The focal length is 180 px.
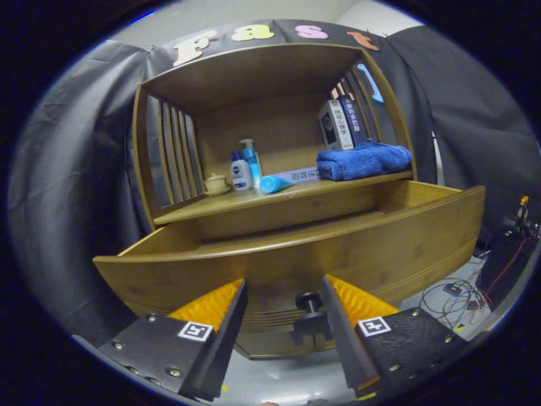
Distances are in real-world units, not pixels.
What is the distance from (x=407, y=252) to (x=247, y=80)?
1.939ft

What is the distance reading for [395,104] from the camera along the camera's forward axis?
10.20 inches

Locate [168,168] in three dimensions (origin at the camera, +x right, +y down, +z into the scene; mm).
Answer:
(-252, -97, 398)

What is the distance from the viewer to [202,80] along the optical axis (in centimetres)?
37.0

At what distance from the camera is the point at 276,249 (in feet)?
0.435

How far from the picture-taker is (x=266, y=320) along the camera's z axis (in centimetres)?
14.2

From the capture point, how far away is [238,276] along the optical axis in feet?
0.452

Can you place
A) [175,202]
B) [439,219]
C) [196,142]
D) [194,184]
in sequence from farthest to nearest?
[196,142], [194,184], [175,202], [439,219]

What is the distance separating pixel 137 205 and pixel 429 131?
1.514 meters

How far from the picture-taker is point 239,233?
44.3cm

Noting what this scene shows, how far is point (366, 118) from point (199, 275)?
1.733ft

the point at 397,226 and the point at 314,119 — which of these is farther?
the point at 314,119

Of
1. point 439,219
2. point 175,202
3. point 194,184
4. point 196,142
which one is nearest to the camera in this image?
point 439,219

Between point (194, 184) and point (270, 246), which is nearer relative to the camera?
point (270, 246)

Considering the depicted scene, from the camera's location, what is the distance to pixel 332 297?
0.099 metres

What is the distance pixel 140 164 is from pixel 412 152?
20.97 inches

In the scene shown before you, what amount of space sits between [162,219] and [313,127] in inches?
22.75

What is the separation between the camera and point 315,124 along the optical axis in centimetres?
60.1

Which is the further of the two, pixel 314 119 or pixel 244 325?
pixel 314 119

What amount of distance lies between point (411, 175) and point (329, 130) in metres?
0.315

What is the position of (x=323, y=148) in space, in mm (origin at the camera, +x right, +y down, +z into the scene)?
(187, -228, 616)

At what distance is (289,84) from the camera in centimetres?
48.8

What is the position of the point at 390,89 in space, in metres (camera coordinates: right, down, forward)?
(0.248, -0.287, 0.256)
